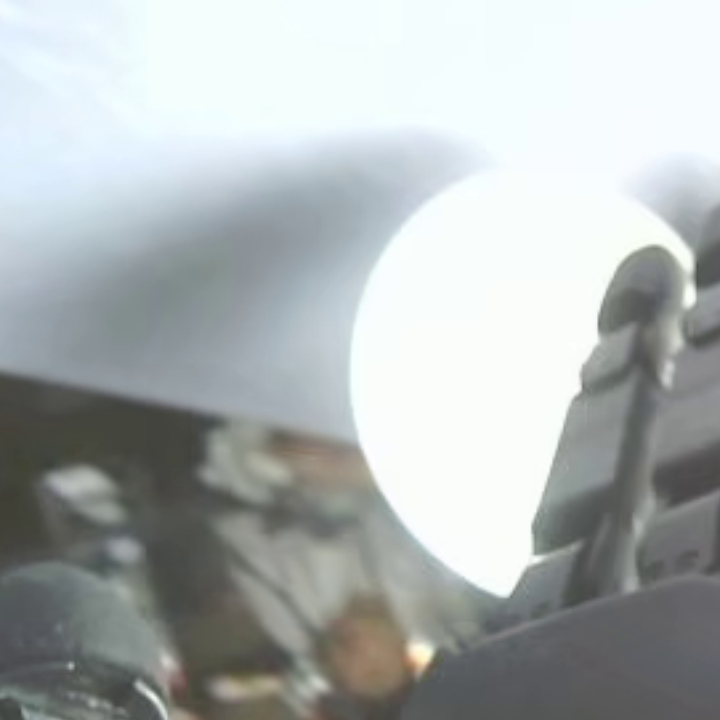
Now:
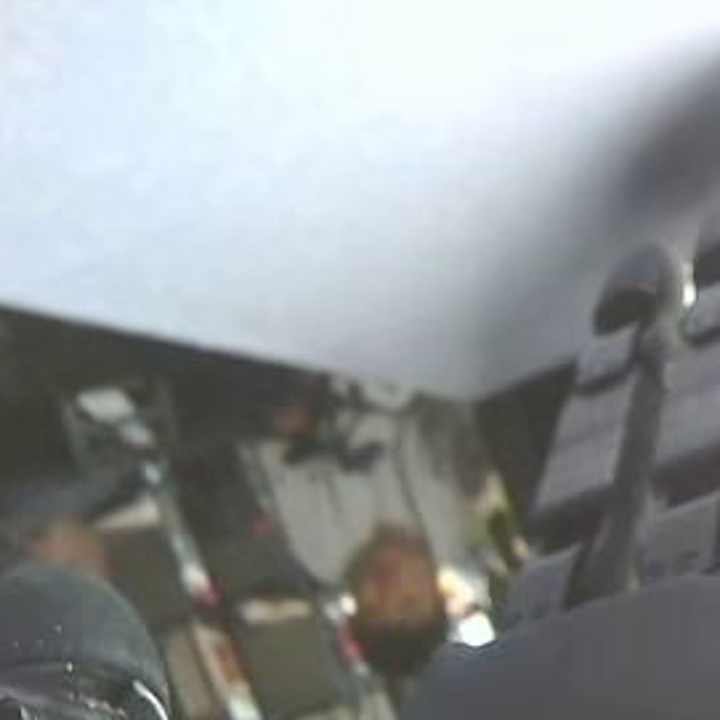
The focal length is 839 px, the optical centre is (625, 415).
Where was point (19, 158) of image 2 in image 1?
[56, 239]
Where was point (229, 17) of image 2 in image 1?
[255, 113]
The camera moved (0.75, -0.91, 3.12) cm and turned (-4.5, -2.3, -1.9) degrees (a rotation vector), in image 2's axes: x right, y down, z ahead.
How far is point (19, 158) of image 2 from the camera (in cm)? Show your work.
Same point in image 1: (56, 239)
Lens distortion: too large to triangulate
Depth ≈ 26.9 cm
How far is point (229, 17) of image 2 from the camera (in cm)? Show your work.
Same point in image 1: (255, 113)
Lens distortion: too large to triangulate
Depth ≈ 24.5 cm
